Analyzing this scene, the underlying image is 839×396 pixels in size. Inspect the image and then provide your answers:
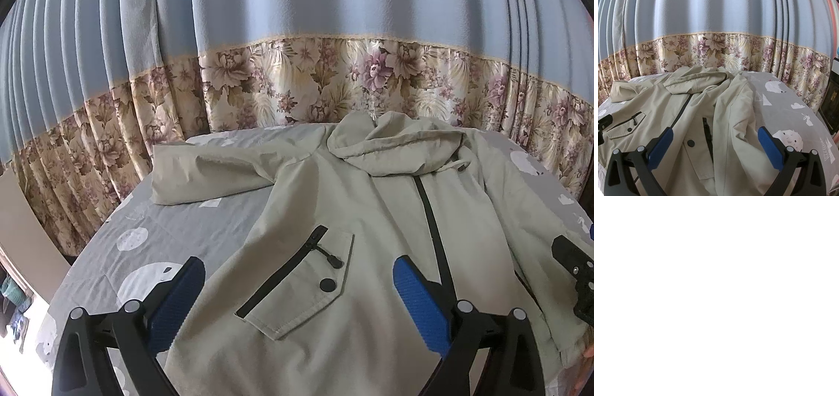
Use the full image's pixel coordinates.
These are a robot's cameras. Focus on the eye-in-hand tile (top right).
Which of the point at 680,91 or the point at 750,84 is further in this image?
the point at 750,84

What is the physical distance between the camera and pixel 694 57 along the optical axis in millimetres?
664

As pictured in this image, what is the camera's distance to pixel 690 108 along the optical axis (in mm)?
213

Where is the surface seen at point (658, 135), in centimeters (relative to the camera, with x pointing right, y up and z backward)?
(-14.6, -9.2, -20.7)

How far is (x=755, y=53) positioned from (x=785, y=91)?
40.0 cm

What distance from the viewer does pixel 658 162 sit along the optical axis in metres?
0.063

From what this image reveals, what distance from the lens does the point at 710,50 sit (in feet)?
1.974

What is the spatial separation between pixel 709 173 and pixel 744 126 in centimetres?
9.9

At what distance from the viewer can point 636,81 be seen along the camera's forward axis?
1.671 ft

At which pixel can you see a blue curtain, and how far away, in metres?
(706, 15), 0.466 metres

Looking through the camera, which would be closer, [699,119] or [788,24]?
[699,119]

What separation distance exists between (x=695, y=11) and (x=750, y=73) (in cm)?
52.9

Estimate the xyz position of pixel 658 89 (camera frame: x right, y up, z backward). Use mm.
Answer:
(-243, 35, -366)

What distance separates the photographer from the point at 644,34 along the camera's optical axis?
476 millimetres

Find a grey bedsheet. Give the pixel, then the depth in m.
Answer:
[789, 117], 0.259 m

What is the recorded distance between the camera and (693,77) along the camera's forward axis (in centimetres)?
37.6

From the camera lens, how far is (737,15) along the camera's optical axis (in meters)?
0.471

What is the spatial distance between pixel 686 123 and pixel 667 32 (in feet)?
1.964

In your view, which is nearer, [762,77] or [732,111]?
[732,111]
